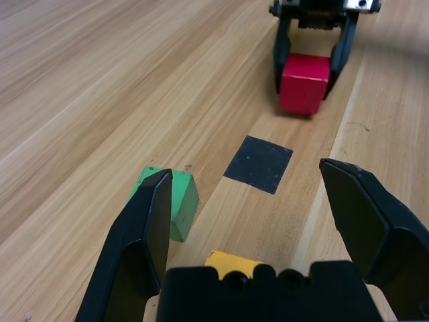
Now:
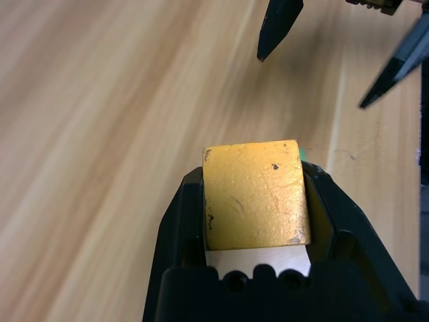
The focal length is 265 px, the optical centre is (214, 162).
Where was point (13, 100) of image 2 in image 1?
[55, 62]
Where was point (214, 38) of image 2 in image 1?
[240, 33]
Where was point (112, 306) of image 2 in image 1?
[82, 230]
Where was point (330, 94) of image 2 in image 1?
[347, 78]
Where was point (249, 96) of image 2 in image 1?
[266, 74]
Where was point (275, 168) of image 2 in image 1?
moved
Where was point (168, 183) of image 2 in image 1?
[171, 132]
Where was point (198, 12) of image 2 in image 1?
[230, 16]
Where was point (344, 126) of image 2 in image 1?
[360, 103]
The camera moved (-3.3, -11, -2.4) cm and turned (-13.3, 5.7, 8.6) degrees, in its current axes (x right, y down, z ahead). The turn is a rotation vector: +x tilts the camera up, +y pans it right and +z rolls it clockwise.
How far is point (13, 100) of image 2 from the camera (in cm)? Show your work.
In image 1: (55, 62)
Lens distortion: small
Without the rotation = (55, 62) rotated by (13.3, -5.7, -8.6) degrees = (-28, 6)
Parallax in y = 6 - 100 = -94 px
Pixels from centre = 6 - 162 = -156 px
Depth = (focal length * move down - pixels from centre * move ahead) / parallax = (265 * (-11) - (-156) * (-2.4)) / (-94) = (-2915 - 374.4) / (-94) = -3289.4 / (-94) = 35.0 cm
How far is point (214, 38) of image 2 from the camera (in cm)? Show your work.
In image 1: (240, 33)
Lens distortion: small
Without the rotation = (240, 33) rotated by (13.3, -5.7, -8.6) degrees = (188, -55)
Parallax in y = -55 - 38 = -93 px
Pixels from centre = -55 - 162 = -217 px
Depth = (focal length * move down - pixels from centre * move ahead) / parallax = (265 * (-11) - (-217) * (-2.4)) / (-93) = (-2915 - 520.8) / (-93) = -3435.8 / (-93) = 36.9 cm
